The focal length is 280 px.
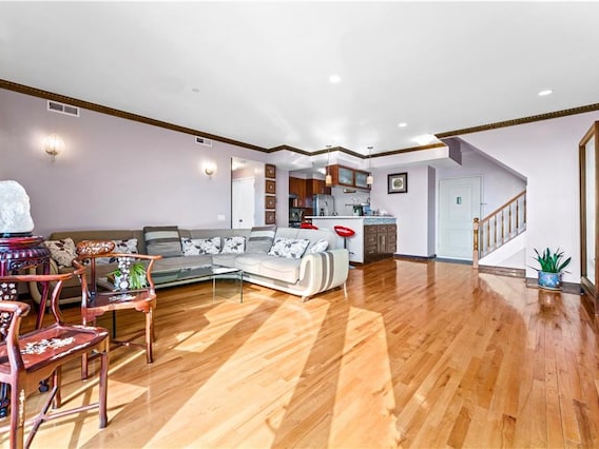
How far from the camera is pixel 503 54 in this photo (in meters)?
2.83

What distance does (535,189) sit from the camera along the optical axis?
4588 mm

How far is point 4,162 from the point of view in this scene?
3.35 metres

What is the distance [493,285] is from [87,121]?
670 cm

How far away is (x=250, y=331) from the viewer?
8.67ft

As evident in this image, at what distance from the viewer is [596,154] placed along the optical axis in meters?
3.41

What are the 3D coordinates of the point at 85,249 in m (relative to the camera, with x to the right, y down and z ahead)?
(-1.71, 0.20, 2.19)

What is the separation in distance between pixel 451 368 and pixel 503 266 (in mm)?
4854

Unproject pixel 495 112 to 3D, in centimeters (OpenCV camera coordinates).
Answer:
(300, -173, 435)

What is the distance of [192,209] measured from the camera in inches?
208

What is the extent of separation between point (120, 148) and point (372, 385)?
472 centimetres

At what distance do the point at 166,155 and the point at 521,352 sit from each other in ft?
17.6

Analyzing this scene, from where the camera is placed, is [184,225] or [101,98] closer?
[101,98]

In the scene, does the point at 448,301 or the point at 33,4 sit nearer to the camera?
the point at 33,4

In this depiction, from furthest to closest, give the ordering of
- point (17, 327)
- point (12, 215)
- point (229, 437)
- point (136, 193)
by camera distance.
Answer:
point (136, 193) > point (12, 215) > point (229, 437) > point (17, 327)

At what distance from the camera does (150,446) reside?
4.23 feet

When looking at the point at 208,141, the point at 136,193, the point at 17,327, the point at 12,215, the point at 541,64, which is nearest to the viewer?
the point at 17,327

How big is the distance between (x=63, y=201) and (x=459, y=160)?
7.71 metres

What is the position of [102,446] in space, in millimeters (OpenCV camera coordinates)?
(-920, 1036, 1280)

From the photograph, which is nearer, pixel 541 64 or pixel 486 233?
pixel 541 64

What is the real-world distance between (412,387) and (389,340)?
0.68 m

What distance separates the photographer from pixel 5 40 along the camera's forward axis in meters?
2.53

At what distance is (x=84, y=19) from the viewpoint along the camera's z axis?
7.42 ft
